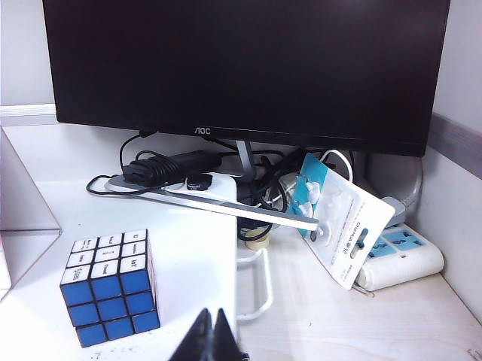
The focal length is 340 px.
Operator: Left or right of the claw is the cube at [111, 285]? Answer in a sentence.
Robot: In the photo, the cube at [111, 285] is found to the left of the gripper.
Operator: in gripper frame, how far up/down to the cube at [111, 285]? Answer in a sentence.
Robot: The up/down move of the end effector in its own frame that lines it up with the cube at [111, 285] is 10.8 cm down.
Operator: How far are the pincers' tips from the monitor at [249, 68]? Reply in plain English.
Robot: Straight-line range from the fingertips to the monitor at [249, 68]: 36.6 cm.
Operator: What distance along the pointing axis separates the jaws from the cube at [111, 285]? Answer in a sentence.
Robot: Moving straight along its axis, the tool tip reaches the level of the cube at [111, 285] after 10.3 cm.
